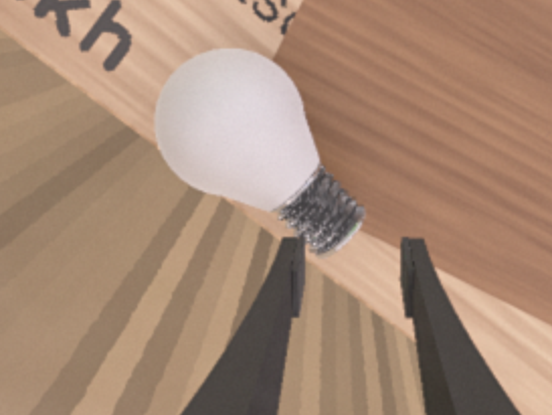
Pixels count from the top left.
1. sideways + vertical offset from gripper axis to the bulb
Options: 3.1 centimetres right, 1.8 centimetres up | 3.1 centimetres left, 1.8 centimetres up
3.1 centimetres left, 1.8 centimetres up
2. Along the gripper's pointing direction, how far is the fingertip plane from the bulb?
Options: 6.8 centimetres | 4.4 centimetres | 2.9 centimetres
4.4 centimetres
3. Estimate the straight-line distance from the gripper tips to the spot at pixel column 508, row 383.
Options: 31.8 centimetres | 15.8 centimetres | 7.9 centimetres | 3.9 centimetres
15.8 centimetres
